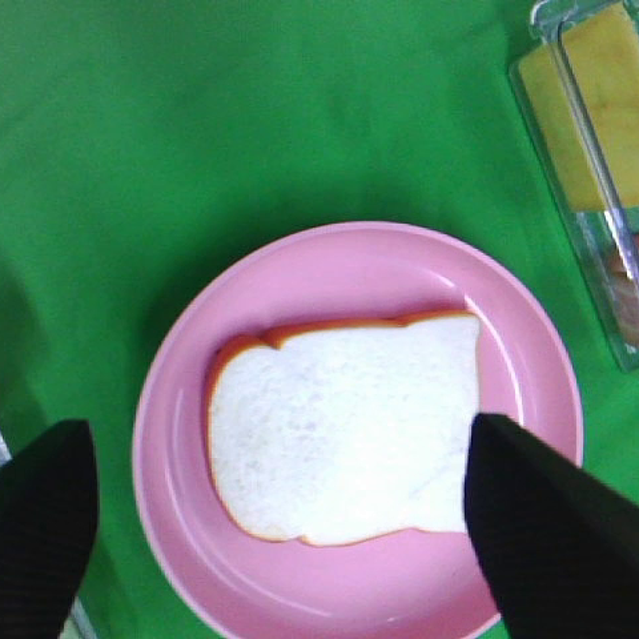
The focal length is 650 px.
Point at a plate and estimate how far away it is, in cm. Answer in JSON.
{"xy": [404, 585], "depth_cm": 32.8}
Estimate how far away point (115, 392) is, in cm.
30.4
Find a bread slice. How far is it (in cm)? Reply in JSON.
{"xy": [338, 420], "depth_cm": 29.7}
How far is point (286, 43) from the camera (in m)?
0.311
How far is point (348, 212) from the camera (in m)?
0.321
